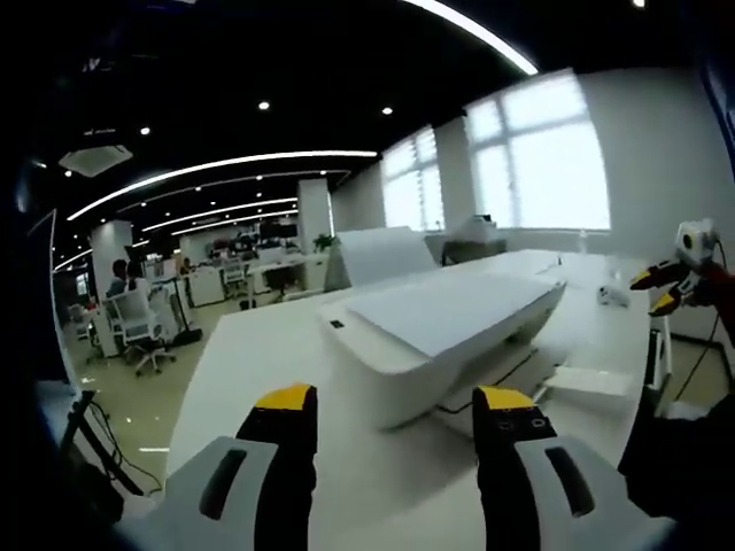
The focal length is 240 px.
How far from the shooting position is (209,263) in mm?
4646

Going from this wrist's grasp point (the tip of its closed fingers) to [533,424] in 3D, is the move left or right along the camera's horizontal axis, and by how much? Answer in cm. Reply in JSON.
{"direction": "right", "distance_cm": 5.6}

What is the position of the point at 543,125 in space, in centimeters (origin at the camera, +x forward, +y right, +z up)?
(184.1, 168.3, 166.3)

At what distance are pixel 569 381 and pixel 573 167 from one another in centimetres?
251.3

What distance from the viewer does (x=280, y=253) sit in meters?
3.488

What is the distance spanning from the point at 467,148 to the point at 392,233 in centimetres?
291.5

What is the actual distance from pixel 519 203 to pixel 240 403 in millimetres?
2918

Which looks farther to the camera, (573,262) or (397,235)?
(573,262)

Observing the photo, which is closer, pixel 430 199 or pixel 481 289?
pixel 481 289

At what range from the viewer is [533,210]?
2.266m

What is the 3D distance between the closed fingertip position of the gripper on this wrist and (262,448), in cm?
8.0

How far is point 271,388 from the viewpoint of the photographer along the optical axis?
1.281ft

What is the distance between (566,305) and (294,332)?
84.2cm

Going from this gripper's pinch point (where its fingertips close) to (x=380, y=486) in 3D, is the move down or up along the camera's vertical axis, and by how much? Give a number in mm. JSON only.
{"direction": "down", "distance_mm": 177}

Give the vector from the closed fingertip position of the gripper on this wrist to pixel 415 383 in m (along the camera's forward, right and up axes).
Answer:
(0.089, 0.027, -0.050)

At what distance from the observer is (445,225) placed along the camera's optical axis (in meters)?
3.451

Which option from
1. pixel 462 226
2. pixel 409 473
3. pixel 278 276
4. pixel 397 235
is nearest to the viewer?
pixel 409 473

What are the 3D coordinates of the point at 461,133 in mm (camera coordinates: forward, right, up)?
(2812, 991, 1997)

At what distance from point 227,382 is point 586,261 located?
178.7 cm

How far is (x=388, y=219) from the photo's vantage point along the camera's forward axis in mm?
4708

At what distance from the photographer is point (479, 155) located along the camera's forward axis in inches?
105.83

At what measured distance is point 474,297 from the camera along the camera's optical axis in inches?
13.57

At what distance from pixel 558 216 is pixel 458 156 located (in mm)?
1608

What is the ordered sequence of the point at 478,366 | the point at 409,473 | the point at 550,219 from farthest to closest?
the point at 550,219 → the point at 478,366 → the point at 409,473

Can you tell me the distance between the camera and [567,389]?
0.240 metres

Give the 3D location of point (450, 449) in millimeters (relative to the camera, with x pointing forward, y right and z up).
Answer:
(234, 75, -209)

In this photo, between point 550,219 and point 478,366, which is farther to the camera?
point 550,219
